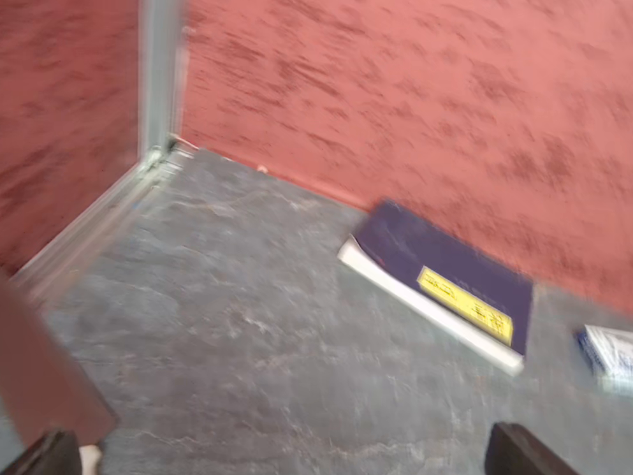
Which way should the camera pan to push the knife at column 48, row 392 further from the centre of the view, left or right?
right
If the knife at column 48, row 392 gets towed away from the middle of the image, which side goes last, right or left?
right
